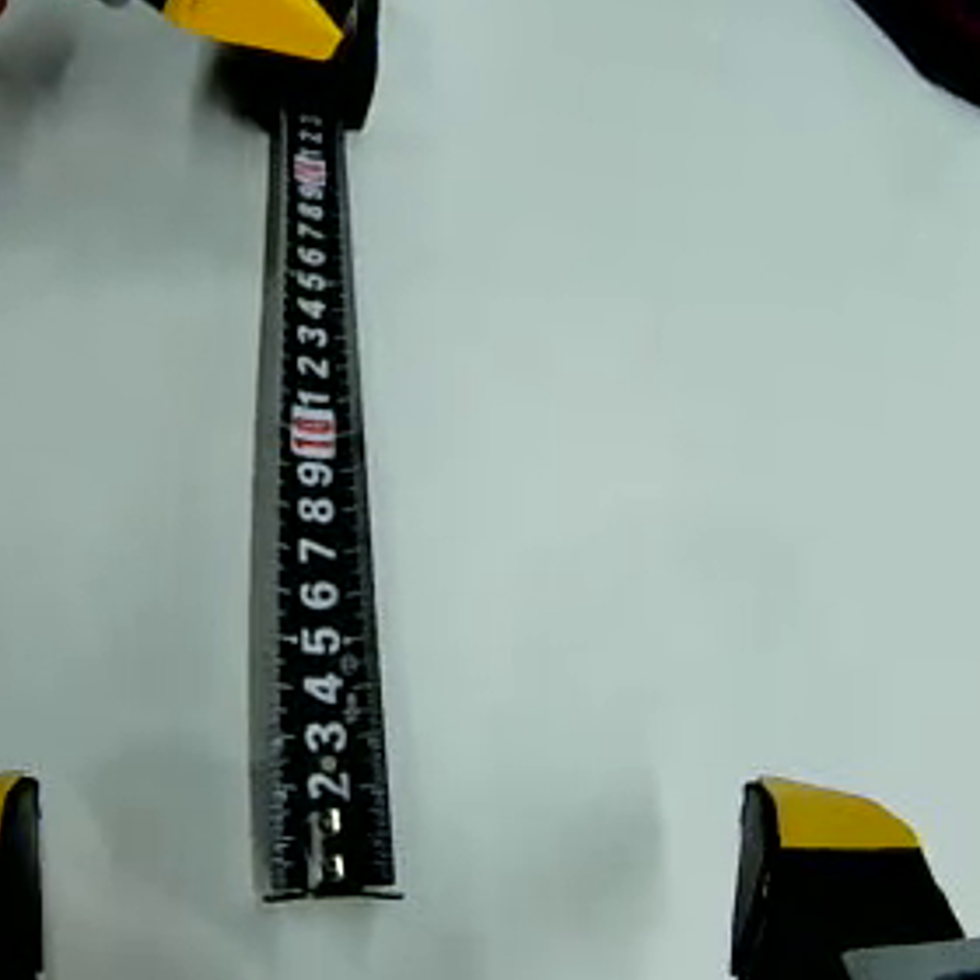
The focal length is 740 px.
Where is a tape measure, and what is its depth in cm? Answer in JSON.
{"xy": [323, 764], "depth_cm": 12.9}
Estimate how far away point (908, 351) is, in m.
0.21
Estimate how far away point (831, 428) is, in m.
0.20
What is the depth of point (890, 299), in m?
0.23
